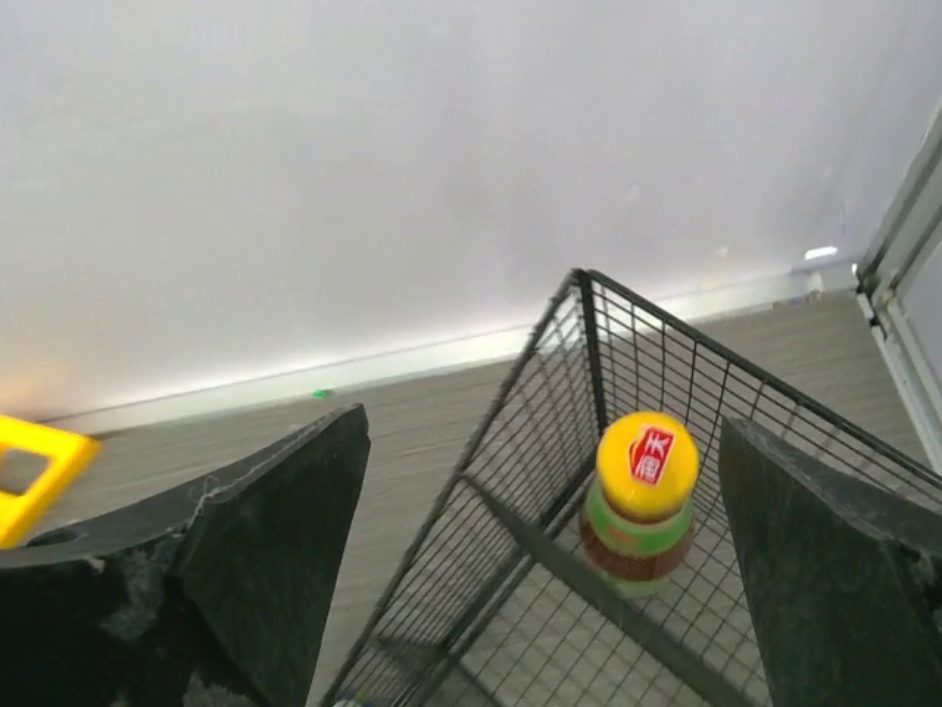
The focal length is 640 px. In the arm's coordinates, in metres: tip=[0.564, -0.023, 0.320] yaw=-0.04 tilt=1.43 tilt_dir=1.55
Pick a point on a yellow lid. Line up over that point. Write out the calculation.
Yellow lid: pixel (642, 501)
Where the gripper would land: (608, 621)
Gap right in the image ≈ 0.024 m
Gap up in the image ≈ 0.004 m
Image right, in the arm's axes = (cos(yaw), sin(yaw)) = (cos(-0.04), sin(-0.04)) = (0.999, -0.040)
Image up, in the arm's axes = (-sin(yaw), cos(yaw)) = (0.040, 0.999)
Move = gap right × image right + gap up × image up = 0.024 × (0.999, -0.040) + 0.004 × (0.040, 0.999) = (0.024, 0.003) m
New position = tip + move = (0.564, -0.023) + (0.024, 0.003) = (0.588, -0.020) m
Length of the move = √(0.024² + 0.003²) = 0.024 m
Lined up before moving (within 0.02 m)? 0.024 ≥ 0.02, so no
